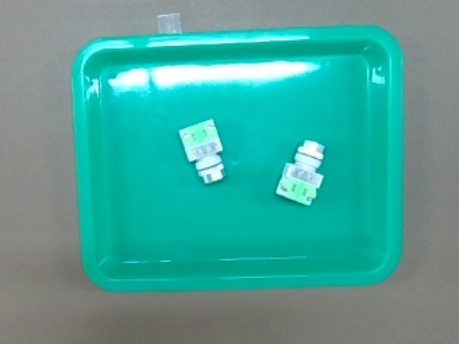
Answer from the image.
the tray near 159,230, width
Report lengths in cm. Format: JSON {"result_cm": 33.0}
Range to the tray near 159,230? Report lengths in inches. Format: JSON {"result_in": 22.8}
